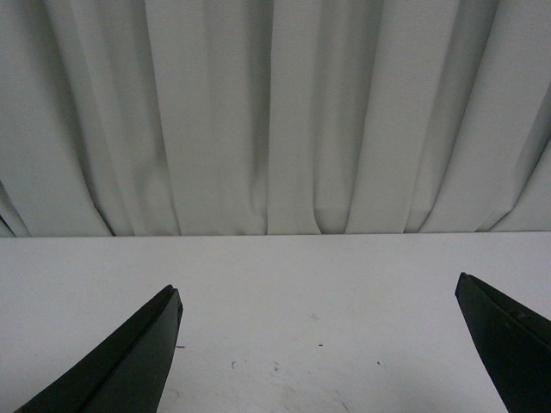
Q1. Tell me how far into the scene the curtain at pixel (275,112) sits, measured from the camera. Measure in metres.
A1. 0.433 m or so.

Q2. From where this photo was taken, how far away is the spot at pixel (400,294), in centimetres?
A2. Depth: 46.8 cm.

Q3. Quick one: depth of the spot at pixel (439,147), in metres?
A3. It's about 0.496 m away.

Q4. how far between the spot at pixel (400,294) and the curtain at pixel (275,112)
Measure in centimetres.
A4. Roughly 29.7 cm.

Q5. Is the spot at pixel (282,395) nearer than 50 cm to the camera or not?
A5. Yes

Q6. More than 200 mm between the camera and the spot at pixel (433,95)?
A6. Yes

